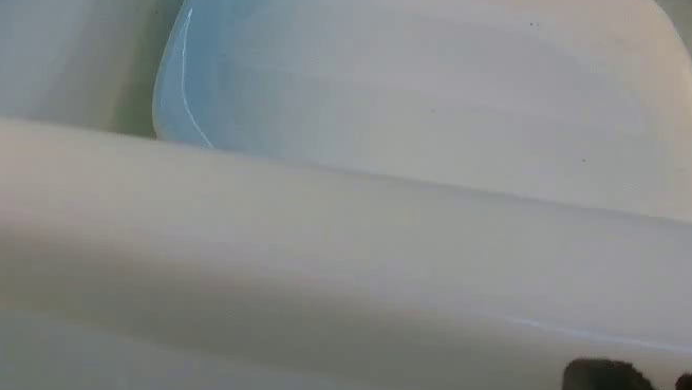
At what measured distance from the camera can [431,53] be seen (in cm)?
42.7

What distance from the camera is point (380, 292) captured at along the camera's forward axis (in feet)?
0.403

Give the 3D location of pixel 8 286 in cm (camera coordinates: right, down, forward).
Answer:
(-4.6, 1.3, 12.9)

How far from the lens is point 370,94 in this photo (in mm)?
388

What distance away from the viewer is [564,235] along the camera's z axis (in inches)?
5.36

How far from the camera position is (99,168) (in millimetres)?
133

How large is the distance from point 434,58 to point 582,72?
0.228 feet

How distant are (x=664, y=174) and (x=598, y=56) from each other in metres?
0.098

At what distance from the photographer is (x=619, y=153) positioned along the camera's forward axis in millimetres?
383

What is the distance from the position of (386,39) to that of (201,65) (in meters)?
0.096

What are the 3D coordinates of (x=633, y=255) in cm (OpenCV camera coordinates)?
(4.0, 0.8, 13.5)

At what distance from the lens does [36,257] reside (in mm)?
125

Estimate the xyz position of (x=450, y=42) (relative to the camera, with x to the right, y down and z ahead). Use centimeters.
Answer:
(4.8, -7.0, 43.9)

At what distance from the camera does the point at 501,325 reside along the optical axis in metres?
0.122

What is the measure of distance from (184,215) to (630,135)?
0.304m

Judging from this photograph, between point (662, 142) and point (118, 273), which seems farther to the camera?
point (662, 142)

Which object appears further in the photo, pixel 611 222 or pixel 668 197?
pixel 668 197

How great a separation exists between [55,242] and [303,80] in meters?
0.268

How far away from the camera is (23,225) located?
124 millimetres

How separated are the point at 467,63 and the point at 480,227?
301 millimetres
